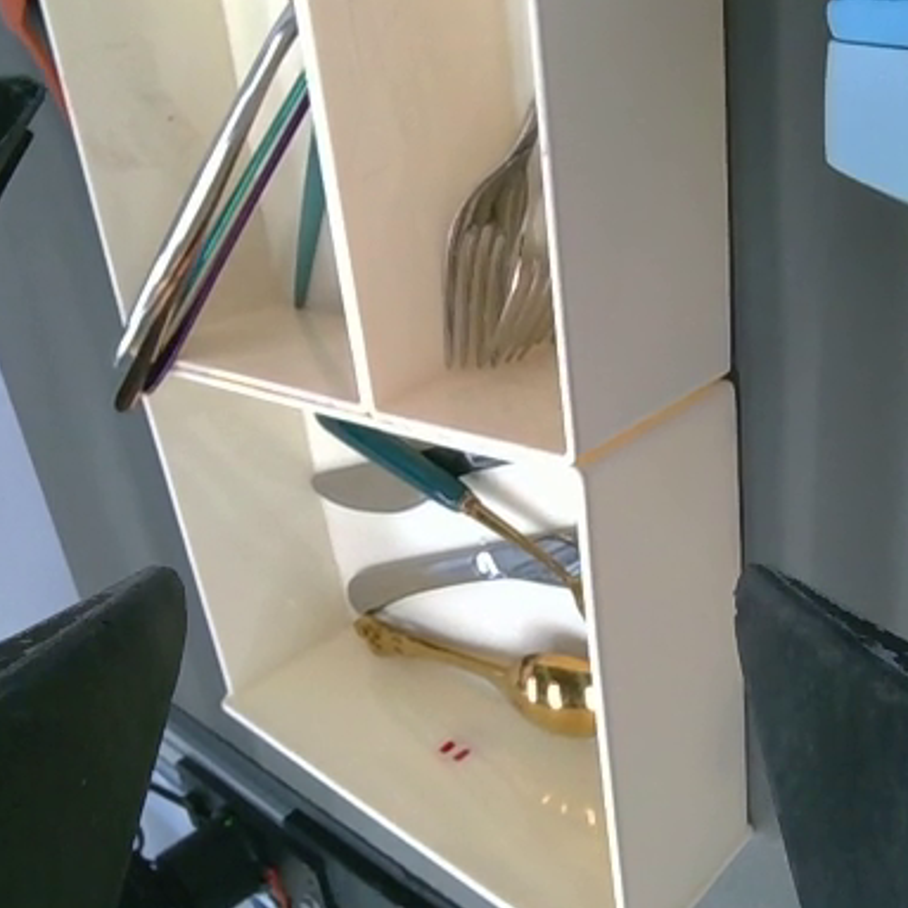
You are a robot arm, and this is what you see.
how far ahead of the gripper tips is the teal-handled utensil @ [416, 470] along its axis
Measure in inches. approx. 5.6 inches
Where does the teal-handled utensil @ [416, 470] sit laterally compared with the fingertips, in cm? left by 2.0 centimetres
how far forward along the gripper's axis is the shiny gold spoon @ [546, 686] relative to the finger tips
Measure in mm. approx. 75 millimetres
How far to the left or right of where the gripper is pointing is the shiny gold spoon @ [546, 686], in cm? right by 2.8 centimetres
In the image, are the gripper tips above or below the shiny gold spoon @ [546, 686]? above
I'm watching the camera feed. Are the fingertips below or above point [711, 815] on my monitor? above
